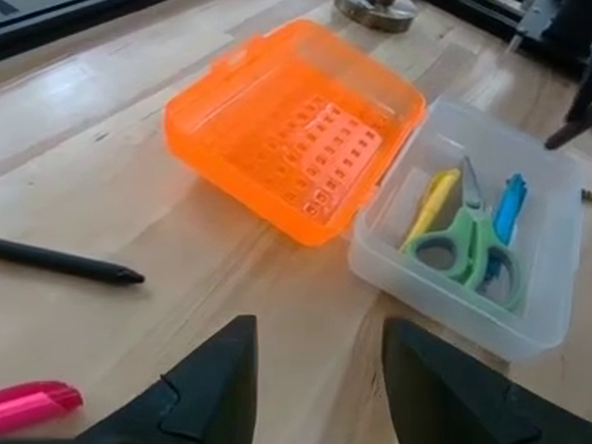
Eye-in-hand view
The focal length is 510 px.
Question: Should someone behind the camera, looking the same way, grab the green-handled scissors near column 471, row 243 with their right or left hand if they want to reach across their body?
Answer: left

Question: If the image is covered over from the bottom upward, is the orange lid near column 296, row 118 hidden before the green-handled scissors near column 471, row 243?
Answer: no

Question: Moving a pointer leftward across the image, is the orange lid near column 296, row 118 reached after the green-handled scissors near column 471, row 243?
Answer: yes

